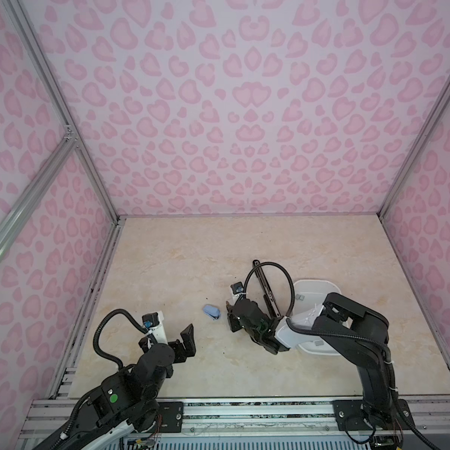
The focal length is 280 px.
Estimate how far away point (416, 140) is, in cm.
99.0
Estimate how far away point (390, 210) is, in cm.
121.8
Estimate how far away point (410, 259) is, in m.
1.098
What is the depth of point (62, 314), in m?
0.924
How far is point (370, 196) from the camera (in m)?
1.204
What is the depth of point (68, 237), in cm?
95.0
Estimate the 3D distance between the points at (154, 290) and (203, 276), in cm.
18.2
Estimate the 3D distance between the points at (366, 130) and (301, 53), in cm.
35.0
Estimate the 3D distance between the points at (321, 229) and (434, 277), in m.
0.428
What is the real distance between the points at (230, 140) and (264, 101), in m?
0.171
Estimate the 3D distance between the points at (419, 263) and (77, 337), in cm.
124.1
